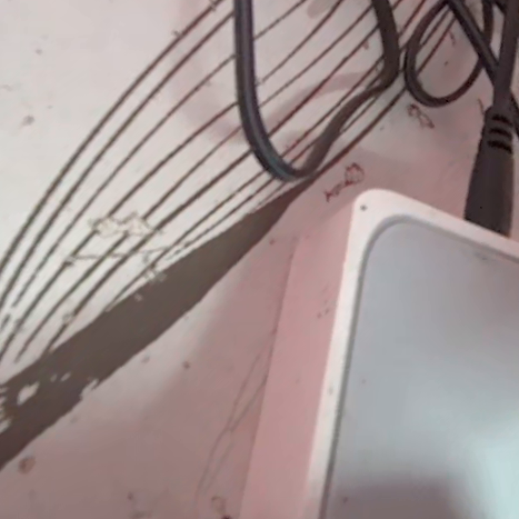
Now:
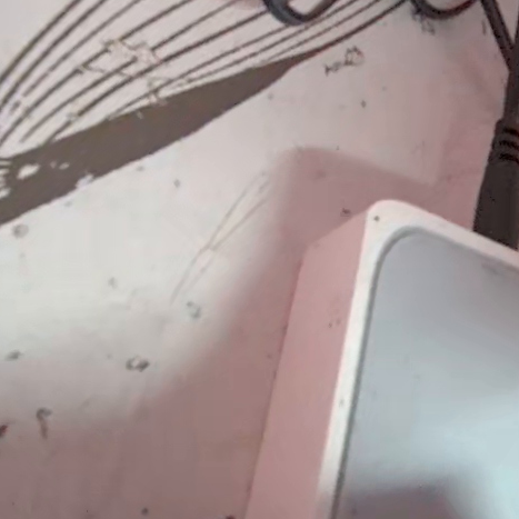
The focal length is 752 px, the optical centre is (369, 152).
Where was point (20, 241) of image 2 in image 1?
[28, 476]
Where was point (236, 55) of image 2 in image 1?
[232, 202]
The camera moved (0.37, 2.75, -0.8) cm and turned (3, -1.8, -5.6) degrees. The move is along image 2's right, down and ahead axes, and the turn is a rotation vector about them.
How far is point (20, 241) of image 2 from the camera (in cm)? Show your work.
Match in image 1: (28, 476)
Lens distortion: small, but non-square pixels can throw off triangulation
Depth by eye: about 10.2 cm
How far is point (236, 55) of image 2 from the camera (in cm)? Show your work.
Match in image 1: (232, 202)
Lens distortion: small, but non-square pixels can throw off triangulation
Depth by eye: about 12.8 cm
